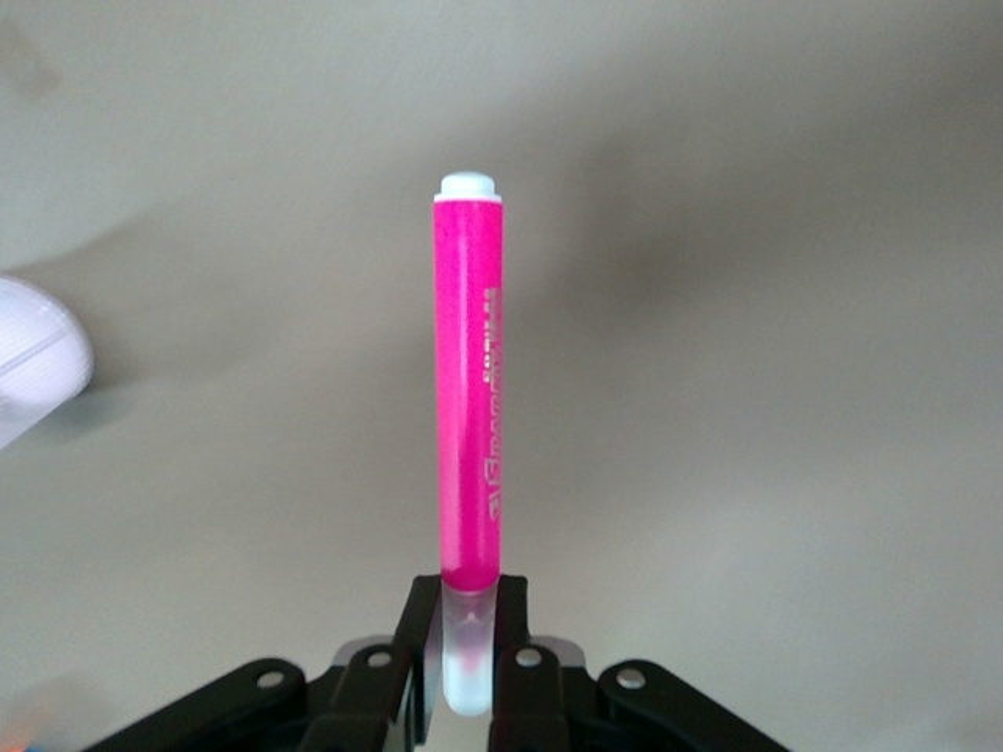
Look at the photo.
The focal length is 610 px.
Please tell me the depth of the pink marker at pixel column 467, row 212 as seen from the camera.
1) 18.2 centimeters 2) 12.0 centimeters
2) 12.0 centimeters
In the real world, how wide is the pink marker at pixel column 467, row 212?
1.4 centimeters
